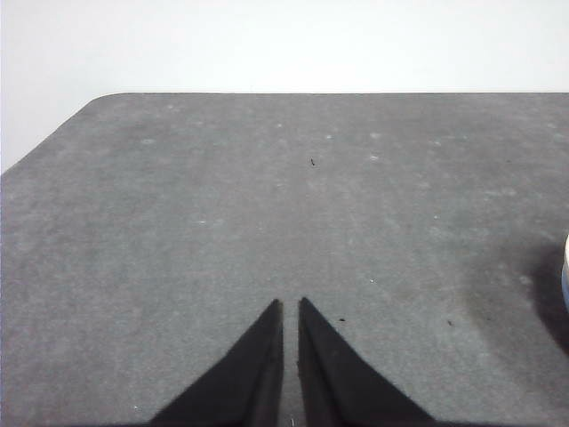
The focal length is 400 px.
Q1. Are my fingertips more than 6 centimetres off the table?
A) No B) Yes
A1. B

